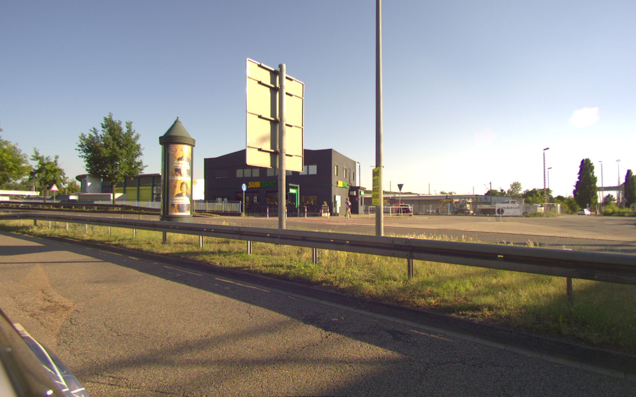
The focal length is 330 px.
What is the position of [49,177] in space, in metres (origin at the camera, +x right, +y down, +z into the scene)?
(-31.03, -2.32, 38.96)

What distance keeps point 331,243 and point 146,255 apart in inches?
215

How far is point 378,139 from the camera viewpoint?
8.18 meters

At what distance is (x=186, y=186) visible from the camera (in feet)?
54.1

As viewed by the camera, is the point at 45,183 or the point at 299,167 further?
the point at 45,183

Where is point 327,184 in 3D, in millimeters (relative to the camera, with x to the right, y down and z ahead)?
(1587, -1443, 36965)

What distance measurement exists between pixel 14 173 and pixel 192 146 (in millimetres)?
19721

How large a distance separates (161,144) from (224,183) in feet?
87.2

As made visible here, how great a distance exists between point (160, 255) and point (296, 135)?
559 centimetres

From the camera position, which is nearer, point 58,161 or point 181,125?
point 181,125

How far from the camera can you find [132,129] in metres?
35.0

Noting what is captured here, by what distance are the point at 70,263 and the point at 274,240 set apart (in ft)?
17.5

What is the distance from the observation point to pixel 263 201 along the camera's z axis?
40.2 metres

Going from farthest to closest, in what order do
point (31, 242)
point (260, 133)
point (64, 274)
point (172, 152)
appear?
1. point (172, 152)
2. point (31, 242)
3. point (260, 133)
4. point (64, 274)

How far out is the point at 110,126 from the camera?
3448cm

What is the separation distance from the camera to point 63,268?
24.6ft

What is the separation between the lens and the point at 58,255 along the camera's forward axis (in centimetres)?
940

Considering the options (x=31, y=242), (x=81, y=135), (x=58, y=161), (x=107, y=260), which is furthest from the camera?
(x=58, y=161)

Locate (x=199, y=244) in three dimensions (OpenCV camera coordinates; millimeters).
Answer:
(-3195, 1301, 9285)

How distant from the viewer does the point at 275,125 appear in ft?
34.2

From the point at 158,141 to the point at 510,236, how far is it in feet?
55.1

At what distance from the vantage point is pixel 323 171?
37.2 meters

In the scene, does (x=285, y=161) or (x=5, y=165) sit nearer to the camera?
(x=285, y=161)
